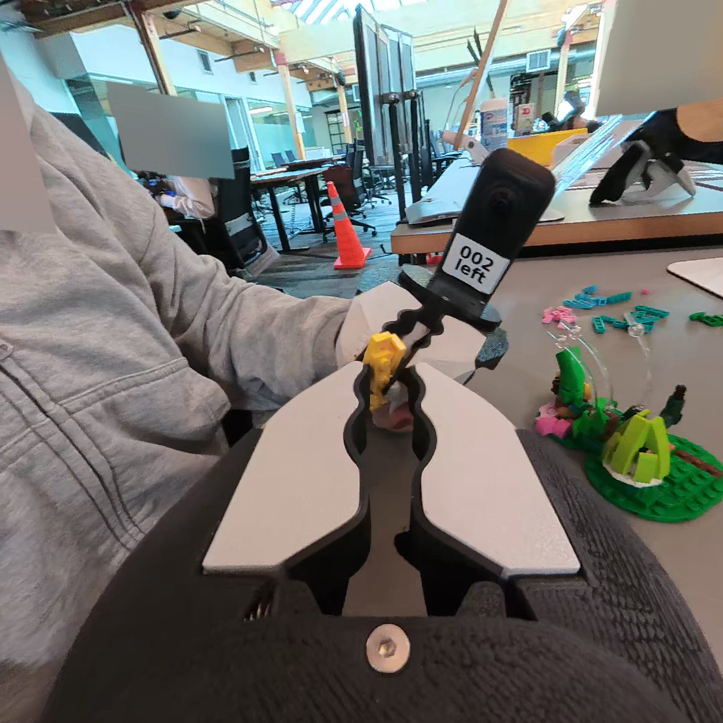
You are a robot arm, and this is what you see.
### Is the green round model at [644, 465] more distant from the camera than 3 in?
Yes

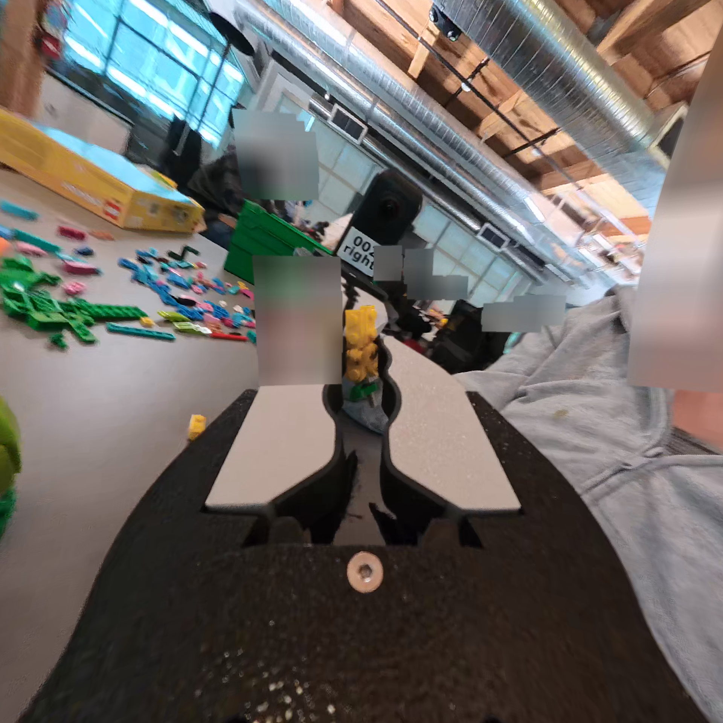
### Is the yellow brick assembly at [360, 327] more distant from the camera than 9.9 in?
No

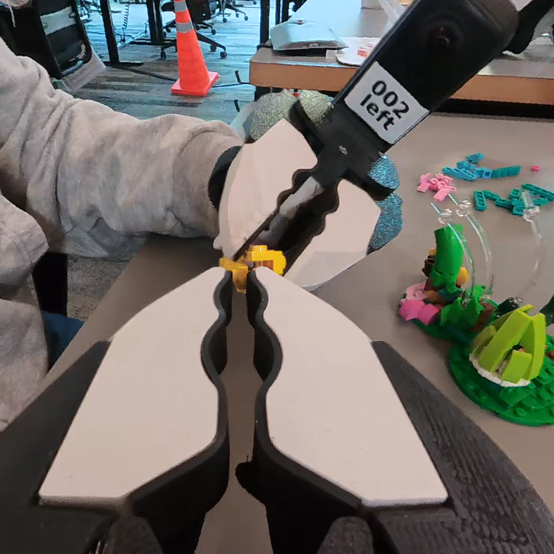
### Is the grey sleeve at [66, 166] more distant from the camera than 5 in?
Yes

